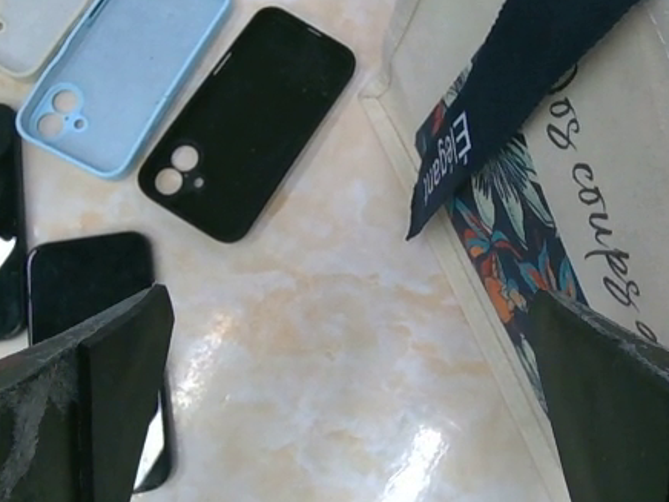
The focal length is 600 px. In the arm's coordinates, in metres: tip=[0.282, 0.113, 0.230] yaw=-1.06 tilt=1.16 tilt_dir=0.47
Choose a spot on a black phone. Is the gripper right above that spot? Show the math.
Black phone: at (82, 277)
Where the gripper would land: (324, 357)
Error right in the image ≈ -0.144 m
Error up in the image ≈ 0.044 m
Image right, in the arm's axes = (cos(yaw), sin(yaw)) = (cos(-1.06), sin(-1.06)) = (0.489, -0.872)
Image up, in the arm's axes = (-sin(yaw), cos(yaw)) = (0.872, 0.489)
Move = error right × image right + error up × image up = -0.144 × (0.489, -0.872) + 0.044 × (0.872, 0.489) = (-0.032, 0.147) m
New position = tip + move = (0.282, 0.113) + (-0.032, 0.147) = (0.250, 0.260) m
Length of the move = √((-0.032)² + 0.147²) = 0.150 m
Lined up (within 0.02 m)? 0.150 ≥ 0.02, so no
